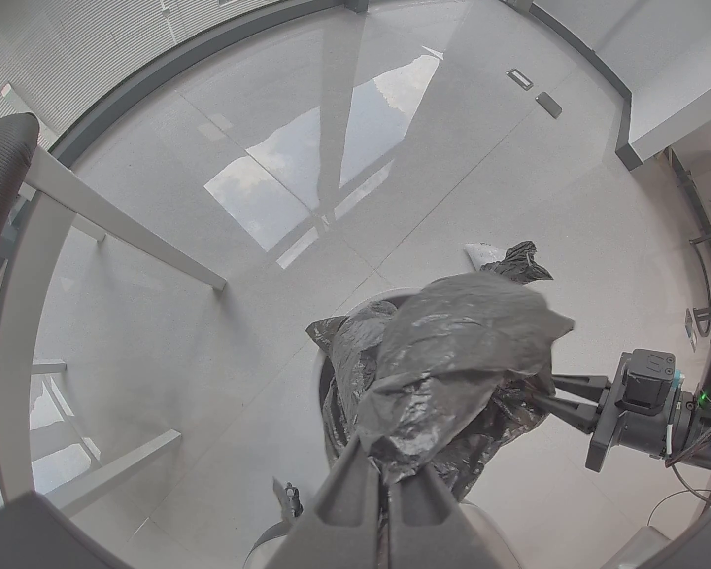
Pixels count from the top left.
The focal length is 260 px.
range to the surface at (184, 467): 40.1cm
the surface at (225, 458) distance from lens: 41.9cm
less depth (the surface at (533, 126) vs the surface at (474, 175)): the surface at (474, 175)
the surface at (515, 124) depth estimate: 70.2cm
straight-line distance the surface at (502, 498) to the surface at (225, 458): 67.0cm
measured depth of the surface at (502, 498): 46.5cm
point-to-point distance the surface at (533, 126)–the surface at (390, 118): 57.5cm
